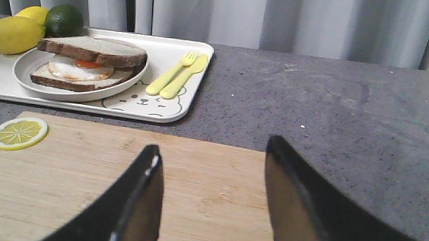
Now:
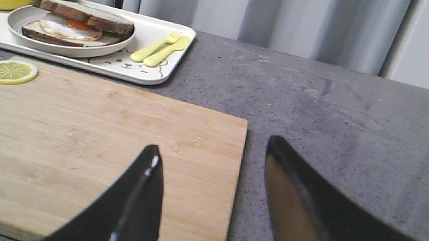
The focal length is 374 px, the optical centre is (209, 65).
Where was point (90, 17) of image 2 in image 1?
[98, 55]
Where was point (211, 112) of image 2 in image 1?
[238, 151]
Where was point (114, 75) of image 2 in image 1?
[130, 117]
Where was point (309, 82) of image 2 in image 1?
[343, 90]
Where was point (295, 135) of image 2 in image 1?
[336, 164]
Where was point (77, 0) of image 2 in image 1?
[87, 30]
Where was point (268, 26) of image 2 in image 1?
[291, 28]
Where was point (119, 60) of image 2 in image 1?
[135, 96]
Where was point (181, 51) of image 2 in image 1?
[199, 73]
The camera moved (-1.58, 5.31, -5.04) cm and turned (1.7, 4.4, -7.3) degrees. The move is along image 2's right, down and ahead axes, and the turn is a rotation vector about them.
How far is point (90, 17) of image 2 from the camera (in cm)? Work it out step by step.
Match in image 1: (98, 55)
Lens distortion: small
Corrected for the turn = (98, 55) rotated by (-1.7, -4.4, 7.3) degrees = (68, 50)
Disparity in y = 50 − 17 = 33 px
Pixels from centre = 50 − 65 = -15 px
Depth = (focal length × move down − pixels from centre × move ahead) ÷ disparity = (374 × 5.31 − (-15) × (-5.04)) ÷ 33 = (1985.94 − 75.6) ÷ 33 = 1910.34 ÷ 33 = 57.9 cm
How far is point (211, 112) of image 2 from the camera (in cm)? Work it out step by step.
Match in image 1: (238, 151)
Lens distortion: small
Corrected for the turn = (238, 151) rotated by (-1.7, -4.4, 7.3) degrees = (197, 164)
Disparity in y = 164 − 112 = 52 px
Pixels from centre = 164 − 65 = 99 px
Depth = (focal length × move down − pixels from centre × move ahead) ÷ disparity = (374 × 5.31 − 99 × (-5.04)) ÷ 52 = (1985.94 − (-498.96)) ÷ 52 = 2484.9 ÷ 52 = 47.8 cm
